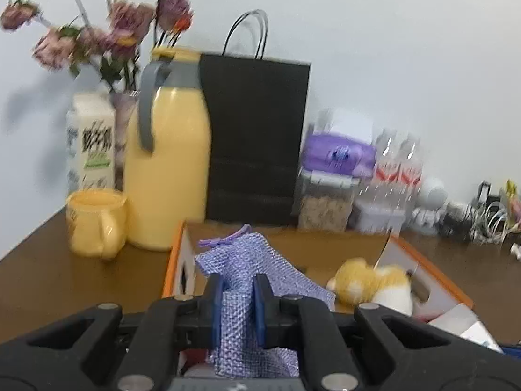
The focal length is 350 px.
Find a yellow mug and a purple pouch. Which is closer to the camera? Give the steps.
Yellow mug: pixel (97, 213), depth ≈ 46.9 cm
Purple pouch: pixel (328, 152), depth ≈ 63.2 cm
Depths: 46.9 < 63.2
Closer: yellow mug
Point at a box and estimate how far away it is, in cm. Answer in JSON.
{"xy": [91, 114], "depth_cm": 56.2}
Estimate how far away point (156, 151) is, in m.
0.499
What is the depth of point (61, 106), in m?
0.725
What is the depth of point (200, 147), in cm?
53.7
